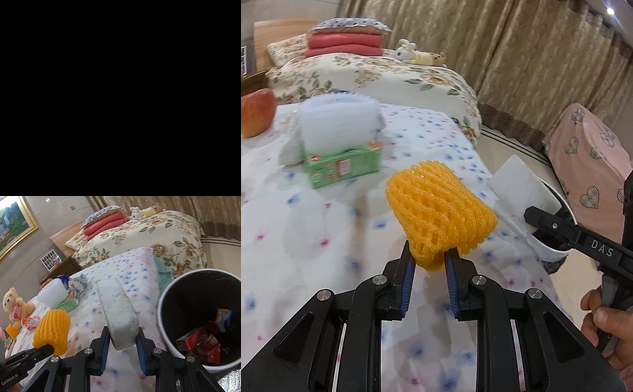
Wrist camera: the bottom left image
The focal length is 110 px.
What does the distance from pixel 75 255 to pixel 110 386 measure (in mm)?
1546

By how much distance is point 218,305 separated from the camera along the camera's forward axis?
0.644 feet

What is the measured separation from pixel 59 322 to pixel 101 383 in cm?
10.7

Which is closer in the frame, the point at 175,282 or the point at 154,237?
the point at 175,282

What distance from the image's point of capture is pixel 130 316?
95 millimetres

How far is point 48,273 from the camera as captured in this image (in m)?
1.455

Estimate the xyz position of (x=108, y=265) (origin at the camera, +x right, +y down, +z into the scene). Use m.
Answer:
(-0.042, -0.098, 0.375)

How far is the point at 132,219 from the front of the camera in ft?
3.978

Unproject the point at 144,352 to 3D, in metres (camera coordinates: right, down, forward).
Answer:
(0.018, 0.045, 0.076)

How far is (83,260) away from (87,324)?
1.313 meters

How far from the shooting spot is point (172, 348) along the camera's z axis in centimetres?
12.3

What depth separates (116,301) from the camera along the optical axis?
108mm

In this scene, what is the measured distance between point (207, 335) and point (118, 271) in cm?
28.6

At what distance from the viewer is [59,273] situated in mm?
1283

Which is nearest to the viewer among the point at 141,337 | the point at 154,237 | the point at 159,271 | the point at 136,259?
the point at 141,337

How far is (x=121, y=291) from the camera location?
12.3 centimetres

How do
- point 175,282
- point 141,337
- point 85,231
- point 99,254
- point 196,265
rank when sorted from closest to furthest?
point 141,337 → point 175,282 → point 196,265 → point 99,254 → point 85,231

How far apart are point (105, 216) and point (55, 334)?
1432 mm

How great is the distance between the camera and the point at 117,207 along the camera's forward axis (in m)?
1.050

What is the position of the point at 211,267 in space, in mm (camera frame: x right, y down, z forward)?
(830, -254, 762)

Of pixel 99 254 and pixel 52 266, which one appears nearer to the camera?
pixel 99 254

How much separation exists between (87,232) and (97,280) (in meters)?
1.275

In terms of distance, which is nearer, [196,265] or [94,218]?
[196,265]
